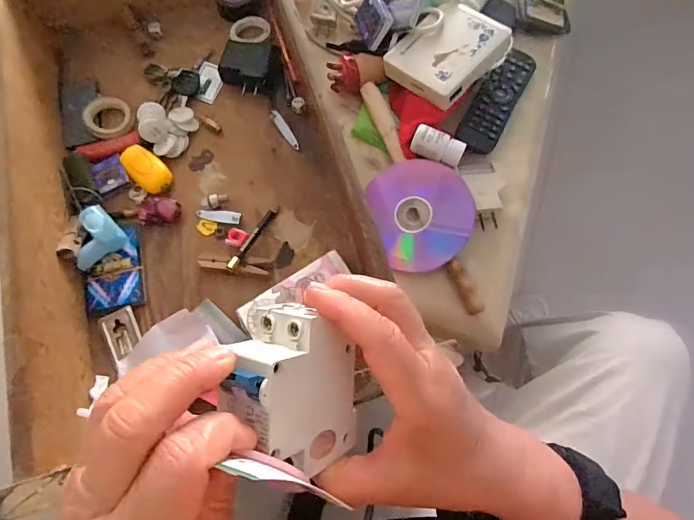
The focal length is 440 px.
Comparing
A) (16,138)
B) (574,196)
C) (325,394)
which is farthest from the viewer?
(574,196)

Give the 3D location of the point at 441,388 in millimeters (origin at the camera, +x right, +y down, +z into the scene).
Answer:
(44, 60, 204)

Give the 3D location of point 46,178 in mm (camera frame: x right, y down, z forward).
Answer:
(-290, -79, 421)

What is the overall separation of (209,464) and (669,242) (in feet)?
3.27

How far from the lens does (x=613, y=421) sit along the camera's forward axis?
1.405 feet

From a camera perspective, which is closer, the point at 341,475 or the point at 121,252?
the point at 341,475

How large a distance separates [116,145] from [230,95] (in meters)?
0.13

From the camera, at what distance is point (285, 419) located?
0.19 m

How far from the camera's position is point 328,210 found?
1.460ft

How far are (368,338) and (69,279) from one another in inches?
13.26

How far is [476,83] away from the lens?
1.612ft

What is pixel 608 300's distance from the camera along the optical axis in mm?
973

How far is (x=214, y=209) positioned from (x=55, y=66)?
0.28 m

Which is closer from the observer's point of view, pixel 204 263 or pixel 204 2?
pixel 204 263

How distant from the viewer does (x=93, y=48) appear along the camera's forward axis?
51.3 cm

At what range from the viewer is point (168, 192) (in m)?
0.45

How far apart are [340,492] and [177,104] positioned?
1.446 feet

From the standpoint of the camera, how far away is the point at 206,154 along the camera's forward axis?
47.0 centimetres

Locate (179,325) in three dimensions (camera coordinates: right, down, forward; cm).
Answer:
(-14.7, 5.7, 38.3)

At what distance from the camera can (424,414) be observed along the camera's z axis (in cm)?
20.1

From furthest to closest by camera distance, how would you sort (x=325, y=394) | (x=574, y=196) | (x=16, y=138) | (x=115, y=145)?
(x=574, y=196) > (x=115, y=145) > (x=16, y=138) > (x=325, y=394)

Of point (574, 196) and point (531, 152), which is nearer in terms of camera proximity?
point (531, 152)

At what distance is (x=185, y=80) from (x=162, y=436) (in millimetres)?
428
